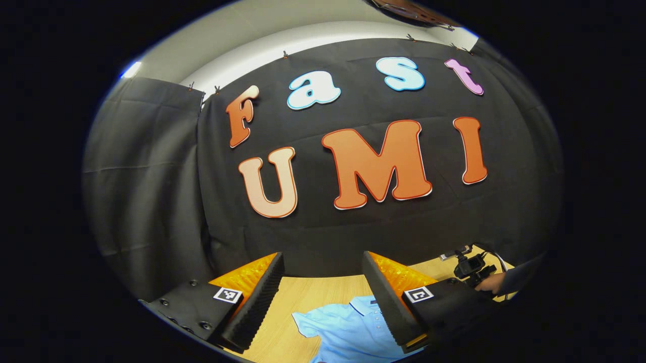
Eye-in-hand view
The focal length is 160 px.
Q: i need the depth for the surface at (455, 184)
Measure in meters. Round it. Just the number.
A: 0.42
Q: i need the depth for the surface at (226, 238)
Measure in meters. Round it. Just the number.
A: 0.70
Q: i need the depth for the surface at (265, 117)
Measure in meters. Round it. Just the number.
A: 0.57
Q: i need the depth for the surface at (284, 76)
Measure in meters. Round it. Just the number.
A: 0.54
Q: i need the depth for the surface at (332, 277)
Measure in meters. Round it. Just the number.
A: 0.62
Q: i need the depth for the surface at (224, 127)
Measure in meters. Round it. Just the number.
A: 0.65
